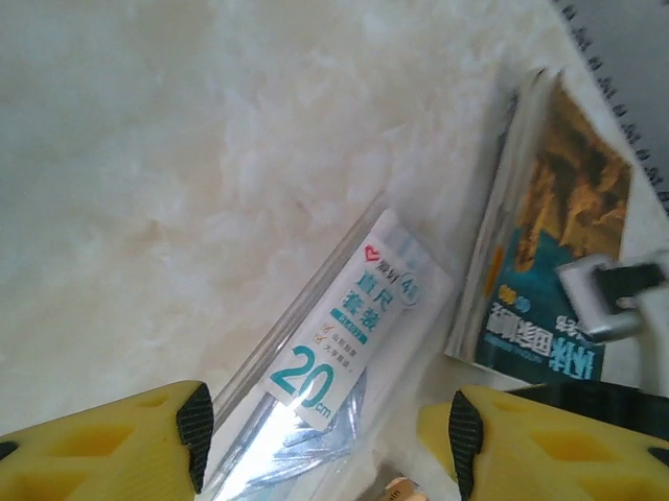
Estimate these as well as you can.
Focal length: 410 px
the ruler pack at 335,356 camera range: 24 cm
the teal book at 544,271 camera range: 31 cm
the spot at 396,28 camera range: 28 cm
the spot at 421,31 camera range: 29 cm
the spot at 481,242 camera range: 28 cm
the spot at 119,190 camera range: 20 cm
